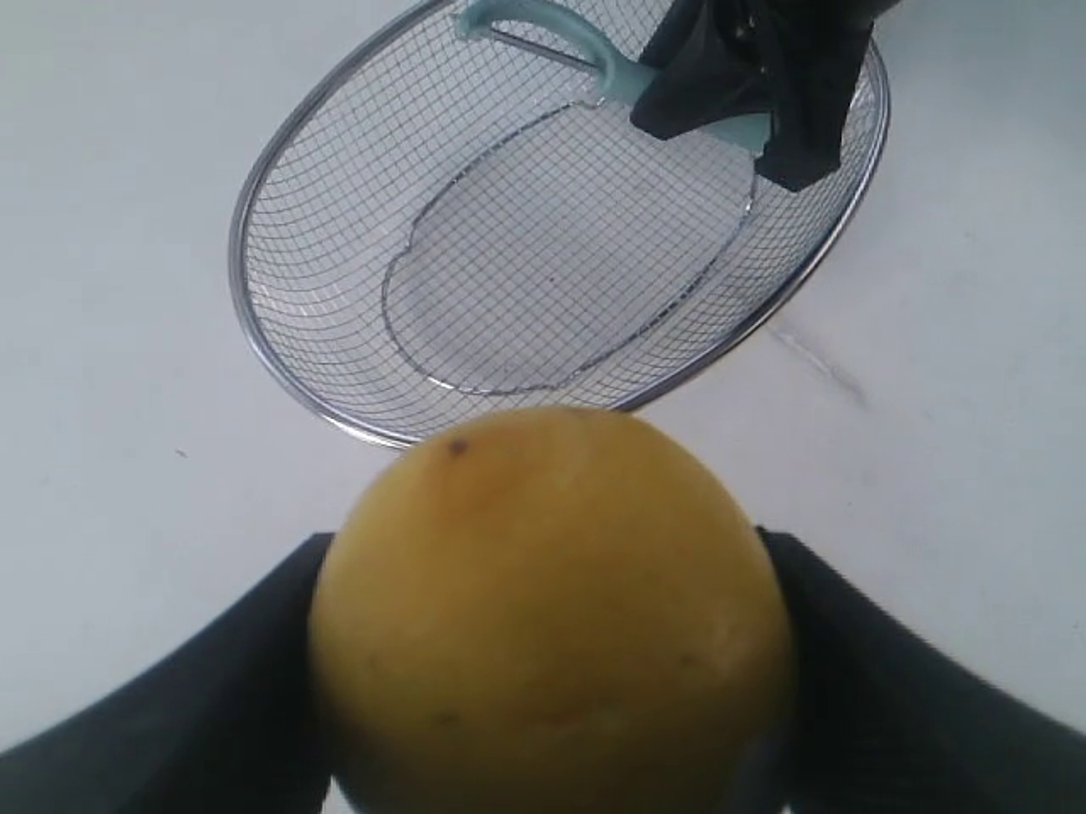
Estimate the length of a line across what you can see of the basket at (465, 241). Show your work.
True size: about 22.9 cm
Opposite edges: (239, 201), (814, 267)
Size in pixels = sqrt((814 - 239)^2 + (267 - 201)^2) = 579 px
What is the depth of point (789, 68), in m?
0.26
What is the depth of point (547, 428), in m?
0.10
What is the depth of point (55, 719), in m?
0.32
